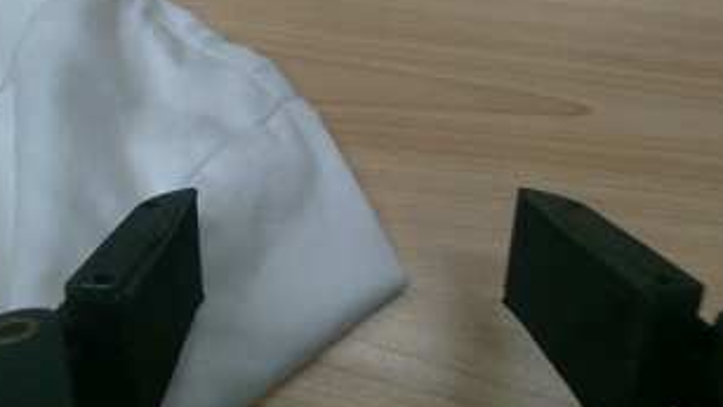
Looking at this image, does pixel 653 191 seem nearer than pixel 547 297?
No

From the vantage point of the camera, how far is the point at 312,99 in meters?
0.140

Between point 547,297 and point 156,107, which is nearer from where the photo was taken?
point 547,297

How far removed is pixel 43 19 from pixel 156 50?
0.027 meters

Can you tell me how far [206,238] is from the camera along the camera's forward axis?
0.307 feet

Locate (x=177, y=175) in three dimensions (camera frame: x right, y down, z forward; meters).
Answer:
(-0.037, -0.006, 0.099)

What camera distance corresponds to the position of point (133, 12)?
0.131 m

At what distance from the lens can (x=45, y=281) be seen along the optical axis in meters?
0.081

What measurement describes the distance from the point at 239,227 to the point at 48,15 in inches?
2.80

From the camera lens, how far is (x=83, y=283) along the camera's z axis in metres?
0.060

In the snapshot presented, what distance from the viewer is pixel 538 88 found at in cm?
14.5

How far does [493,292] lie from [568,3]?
0.305 ft

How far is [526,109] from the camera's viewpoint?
0.467 feet

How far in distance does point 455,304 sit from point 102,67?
10.2 centimetres

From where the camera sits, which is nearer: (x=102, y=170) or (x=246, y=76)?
(x=102, y=170)

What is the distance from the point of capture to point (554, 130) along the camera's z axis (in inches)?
5.52

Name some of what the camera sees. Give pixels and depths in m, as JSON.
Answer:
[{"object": "sleeve", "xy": [309, 227], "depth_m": 0.118}]

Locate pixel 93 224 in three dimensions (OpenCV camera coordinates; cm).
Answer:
(-4.9, 0.4, 8.9)
